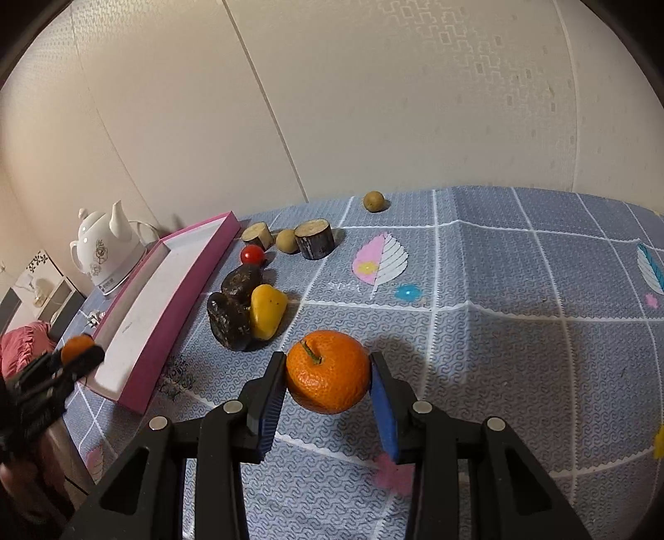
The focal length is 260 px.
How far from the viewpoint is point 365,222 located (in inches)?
10.72

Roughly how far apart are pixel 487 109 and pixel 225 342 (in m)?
0.35

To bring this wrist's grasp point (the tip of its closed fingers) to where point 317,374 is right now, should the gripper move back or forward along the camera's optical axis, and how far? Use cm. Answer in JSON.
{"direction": "back", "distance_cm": 3.1}

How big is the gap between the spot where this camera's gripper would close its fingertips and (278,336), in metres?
0.08

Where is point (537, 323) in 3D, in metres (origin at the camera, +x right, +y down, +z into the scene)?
(0.142, 0.023, 0.129)

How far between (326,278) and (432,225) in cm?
11.9

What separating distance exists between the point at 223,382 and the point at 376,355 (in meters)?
0.13

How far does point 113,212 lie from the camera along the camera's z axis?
0.35 m

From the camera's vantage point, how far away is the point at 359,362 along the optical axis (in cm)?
10.4

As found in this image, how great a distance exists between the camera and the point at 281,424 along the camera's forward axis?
0.468ft

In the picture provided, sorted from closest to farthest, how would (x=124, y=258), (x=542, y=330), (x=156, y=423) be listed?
(x=156, y=423) < (x=542, y=330) < (x=124, y=258)

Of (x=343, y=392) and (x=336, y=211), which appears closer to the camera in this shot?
(x=343, y=392)

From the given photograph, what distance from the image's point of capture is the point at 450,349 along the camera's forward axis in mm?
142

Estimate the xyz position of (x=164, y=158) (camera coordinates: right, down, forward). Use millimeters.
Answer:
(-304, -244, 360)

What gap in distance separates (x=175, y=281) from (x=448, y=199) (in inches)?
14.70

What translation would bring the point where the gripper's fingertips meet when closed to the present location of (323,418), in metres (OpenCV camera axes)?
(-0.003, 0.040, 0.010)

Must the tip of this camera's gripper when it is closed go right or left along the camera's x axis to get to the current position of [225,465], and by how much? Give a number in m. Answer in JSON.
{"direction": "left", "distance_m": 0.028}

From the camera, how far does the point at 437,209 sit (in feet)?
0.82

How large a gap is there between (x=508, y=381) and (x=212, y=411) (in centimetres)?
15.0

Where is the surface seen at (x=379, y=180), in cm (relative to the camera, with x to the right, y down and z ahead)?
(6.8, -14.1, 30.7)

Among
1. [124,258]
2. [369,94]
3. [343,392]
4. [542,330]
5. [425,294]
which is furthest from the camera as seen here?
[124,258]

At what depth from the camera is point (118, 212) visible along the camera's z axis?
14.08 inches

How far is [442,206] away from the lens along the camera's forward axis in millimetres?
250

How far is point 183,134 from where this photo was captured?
1.041 ft

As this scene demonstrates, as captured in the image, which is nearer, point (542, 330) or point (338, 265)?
point (542, 330)

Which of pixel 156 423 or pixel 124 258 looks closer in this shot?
pixel 156 423

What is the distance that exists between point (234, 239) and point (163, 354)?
0.20 m
